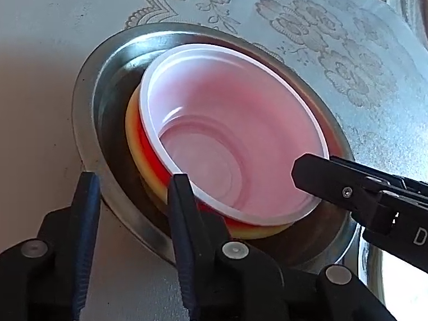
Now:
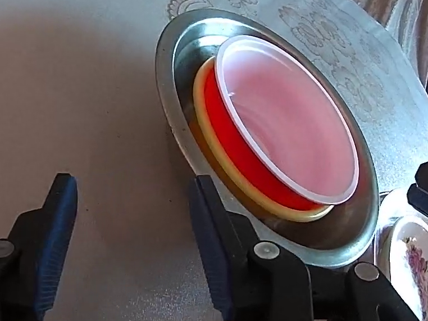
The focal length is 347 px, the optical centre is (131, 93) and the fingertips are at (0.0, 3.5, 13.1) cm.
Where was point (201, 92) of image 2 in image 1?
[131, 119]
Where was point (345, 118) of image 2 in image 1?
[316, 111]
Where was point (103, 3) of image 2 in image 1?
[55, 35]
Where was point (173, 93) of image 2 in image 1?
[90, 127]
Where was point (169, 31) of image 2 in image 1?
[94, 58]
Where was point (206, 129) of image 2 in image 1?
[137, 157]
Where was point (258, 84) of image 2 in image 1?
[211, 94]
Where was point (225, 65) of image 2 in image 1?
[160, 82]
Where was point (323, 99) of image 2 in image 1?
[287, 95]
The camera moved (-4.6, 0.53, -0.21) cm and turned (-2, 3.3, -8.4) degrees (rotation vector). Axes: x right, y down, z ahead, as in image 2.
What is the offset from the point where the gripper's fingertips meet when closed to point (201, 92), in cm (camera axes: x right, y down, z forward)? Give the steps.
Same point in image 1: (131, 119)
Lens distortion: small
With the camera's turn undone = (131, 119) rotated by (2, -3.3, 8.4) degrees = (108, 105)
Disparity in x = 108 - 201 = -93 px
Pixels from centre = 108 - 131 = -23 px
Depth = (focal length * move right - pixels from centre * move ahead) / disparity = (347 * (-4.6) - (-23) * (-0.21)) / (-93) = (-1596.2 - 4.83) / (-93) = -1601.03 / (-93) = 17.2 cm
Right of the camera = (x - centre x) * depth / focal length = (201 - 131) * 17.2 / 347 = 3.5 cm
Down from the camera = (y - centre y) * depth / focal length = (92 - 93) * 17.2 / 347 = 0.0 cm
From the fingertips = (right, down, depth) - fingertips = (3.5, 0.0, 17.2) - (0.0, 3.5, 13.1) = (3.5, -3.5, 4.1) cm
Would the fingertips close on that exact spot? no
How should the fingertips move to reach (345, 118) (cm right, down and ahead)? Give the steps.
Same point in image 1: (316, 111)
Lens distortion: too large to triangulate
Depth: about 22.1 cm
Right of the camera: about 15.9 cm
Down from the camera: about 1.8 cm
From the fingertips = (right, down, depth) - fingertips = (15.9, 1.8, 22.1) - (0.0, 3.5, 13.1) = (15.9, -1.7, 9.0) cm
Would the fingertips close on that exact spot? no
